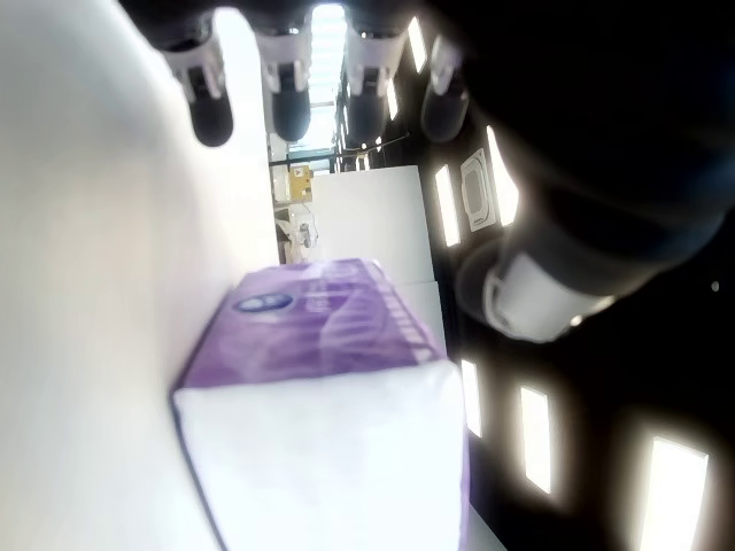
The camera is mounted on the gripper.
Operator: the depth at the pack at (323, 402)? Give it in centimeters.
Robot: The depth is 9.5 cm.
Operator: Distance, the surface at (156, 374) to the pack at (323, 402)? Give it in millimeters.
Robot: Around 36 mm.
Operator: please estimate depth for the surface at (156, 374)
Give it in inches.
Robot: Depth: 3.6 in.
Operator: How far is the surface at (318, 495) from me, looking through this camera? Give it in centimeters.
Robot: About 10.1 cm from the camera.
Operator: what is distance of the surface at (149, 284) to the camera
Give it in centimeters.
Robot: The depth is 9.7 cm.
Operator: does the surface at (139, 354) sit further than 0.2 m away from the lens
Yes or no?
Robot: No.
